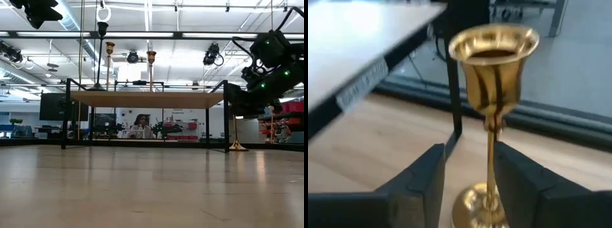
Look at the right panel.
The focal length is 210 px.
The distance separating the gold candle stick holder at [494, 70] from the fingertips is 45mm.
